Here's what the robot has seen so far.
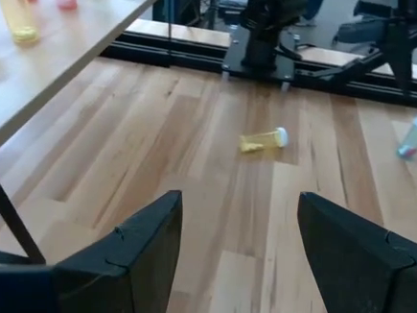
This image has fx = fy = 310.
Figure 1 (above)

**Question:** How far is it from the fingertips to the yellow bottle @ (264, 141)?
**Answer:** approximately 32 centimeters

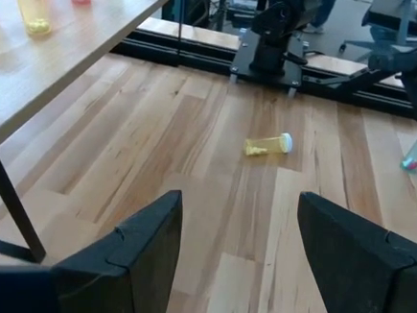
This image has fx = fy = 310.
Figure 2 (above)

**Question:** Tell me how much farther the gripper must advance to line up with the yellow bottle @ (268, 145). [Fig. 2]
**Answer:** approximately 30 centimeters

